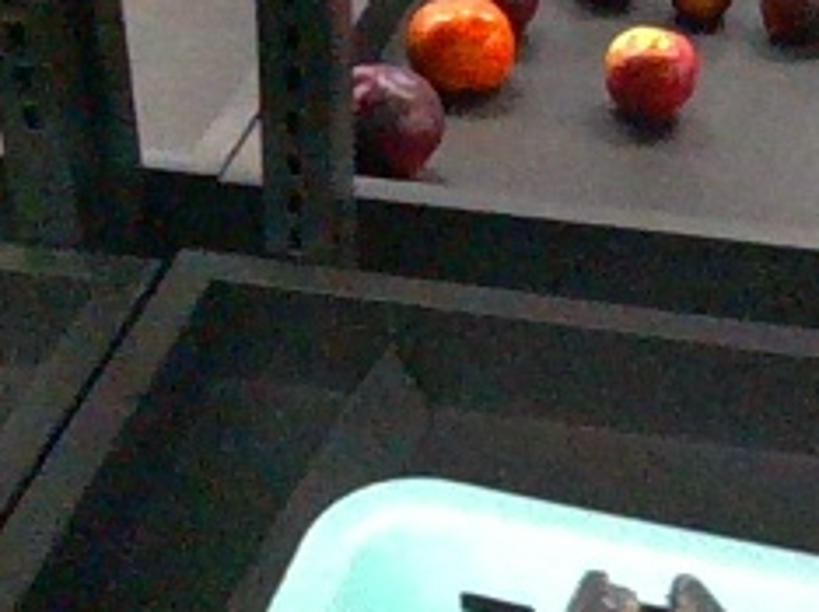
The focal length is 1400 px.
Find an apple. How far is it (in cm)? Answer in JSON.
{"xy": [645, 64], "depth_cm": 111.4}
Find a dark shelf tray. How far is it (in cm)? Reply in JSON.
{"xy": [243, 403], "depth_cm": 79.3}
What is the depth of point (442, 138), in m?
1.094
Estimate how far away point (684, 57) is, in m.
1.120
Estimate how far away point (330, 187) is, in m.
0.779
